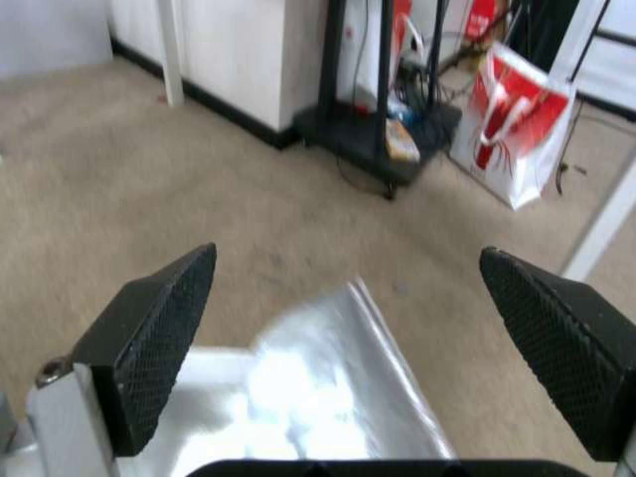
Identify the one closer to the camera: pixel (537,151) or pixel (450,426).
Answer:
Closer: pixel (450,426)
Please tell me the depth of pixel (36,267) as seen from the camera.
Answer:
I'd estimate 24.1 inches.
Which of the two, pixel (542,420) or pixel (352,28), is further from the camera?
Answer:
It would be pixel (352,28).
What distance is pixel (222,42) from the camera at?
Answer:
40.4 inches from the camera.
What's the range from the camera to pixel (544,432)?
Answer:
Depth: 21.4 inches.
